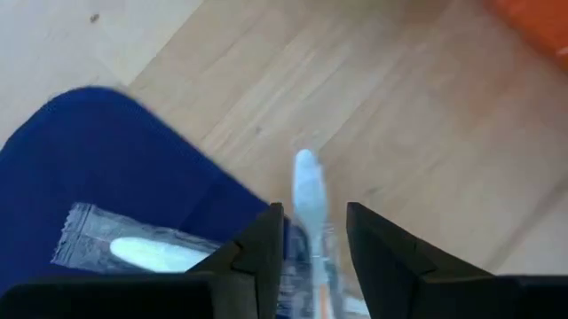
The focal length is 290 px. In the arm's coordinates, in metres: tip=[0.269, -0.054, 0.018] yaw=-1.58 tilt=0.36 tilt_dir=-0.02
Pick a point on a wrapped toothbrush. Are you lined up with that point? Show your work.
Wrapped toothbrush: pixel (307, 199)
Going straight down, the gripper lands at: (307, 203)
Error right in the image: about 0.000 m
Error up in the image: about 0.002 m
Image right, in the arm's axes = (cos(yaw), sin(yaw)) = (cos(-1.58), sin(-1.58)) = (-0.009, -1.000)
Image up, in the arm's axes = (-sin(yaw), cos(yaw)) = (1.000, -0.009)
Move = error right * image right + error up * image up = 0.000 * (-0.009, -1.000) + 0.002 * (1.000, -0.009) = (0.002, 0.000) m
Target = tip + move = (0.269, -0.054) + (0.002, 0.000) = (0.271, -0.054) m
Distance to move = sqrt(0.002^2 + 0.000^2) = 0.002 m
Lined up (within 0.02 m)? 0.002 < 0.02, so yes
